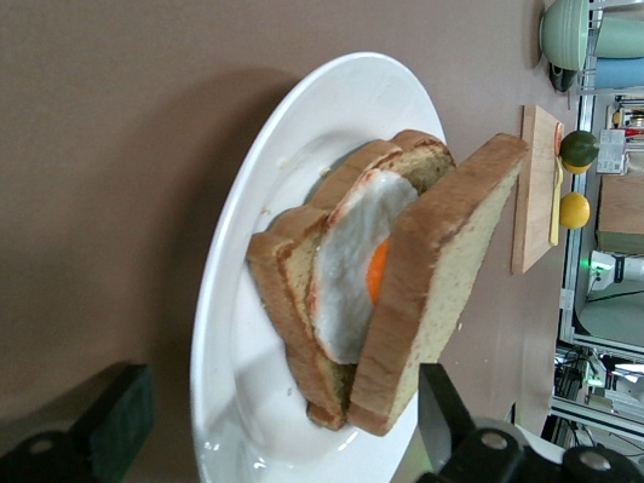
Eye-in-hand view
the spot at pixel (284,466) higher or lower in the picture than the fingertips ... lower
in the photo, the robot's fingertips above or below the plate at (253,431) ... above
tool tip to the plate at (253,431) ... 3.6 centimetres
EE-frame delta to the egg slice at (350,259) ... right by 2.5 centimetres / up by 3.4 centimetres / forward by 3.5 centimetres
